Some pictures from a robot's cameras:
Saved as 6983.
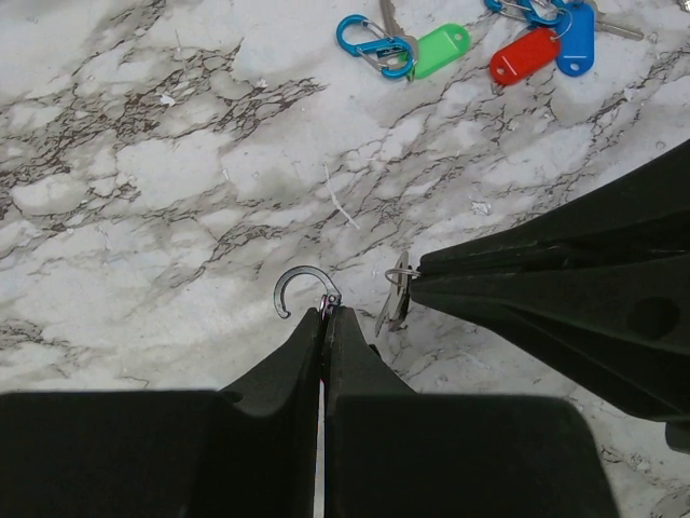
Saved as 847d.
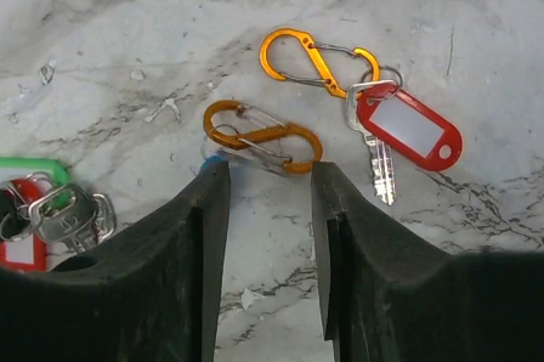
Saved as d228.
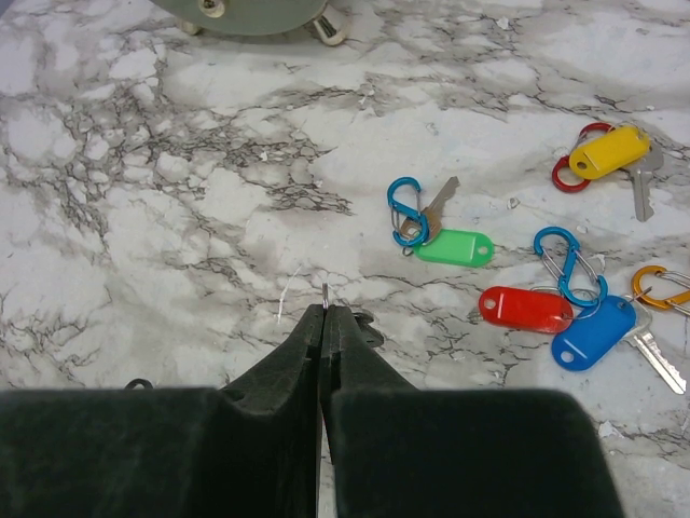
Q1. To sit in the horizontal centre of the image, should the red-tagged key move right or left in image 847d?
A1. left

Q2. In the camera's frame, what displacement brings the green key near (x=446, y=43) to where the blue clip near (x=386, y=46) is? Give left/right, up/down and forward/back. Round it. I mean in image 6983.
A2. left by 4 centimeters, down by 1 centimeter, back by 1 centimeter

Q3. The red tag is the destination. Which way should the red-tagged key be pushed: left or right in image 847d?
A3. left

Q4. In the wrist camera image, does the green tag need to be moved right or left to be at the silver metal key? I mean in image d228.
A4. right

